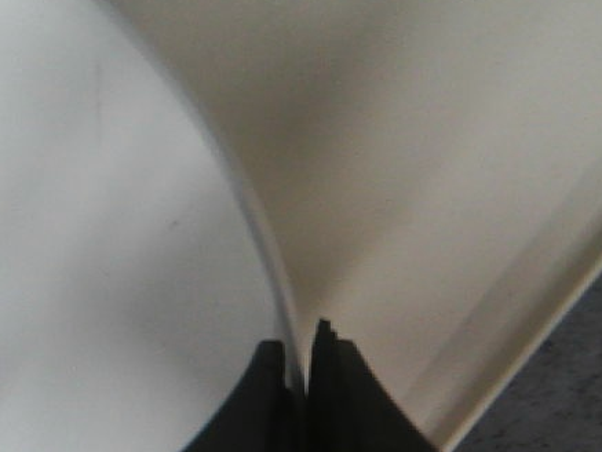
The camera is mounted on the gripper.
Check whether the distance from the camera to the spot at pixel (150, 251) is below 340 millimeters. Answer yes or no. Yes
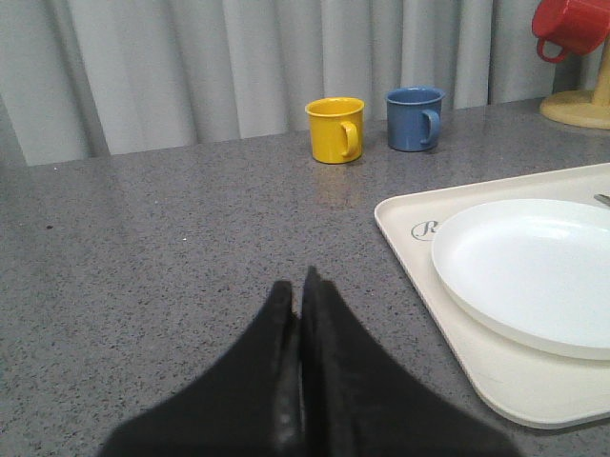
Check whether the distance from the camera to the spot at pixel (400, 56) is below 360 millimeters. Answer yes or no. No
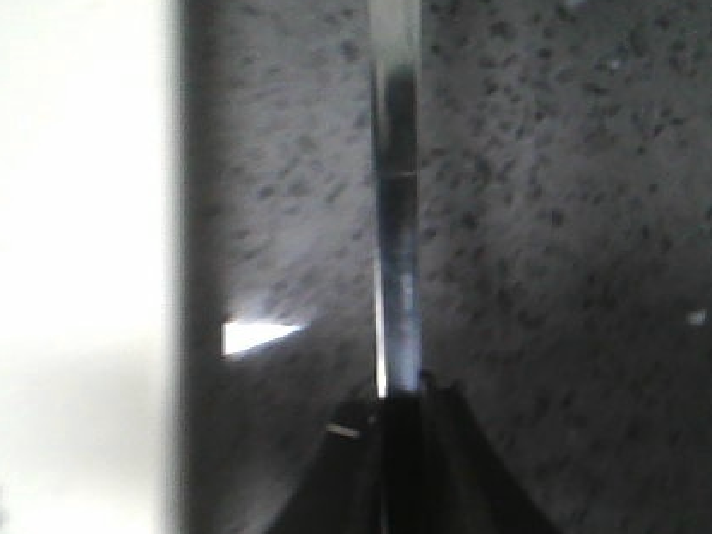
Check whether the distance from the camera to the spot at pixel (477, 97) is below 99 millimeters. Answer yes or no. No
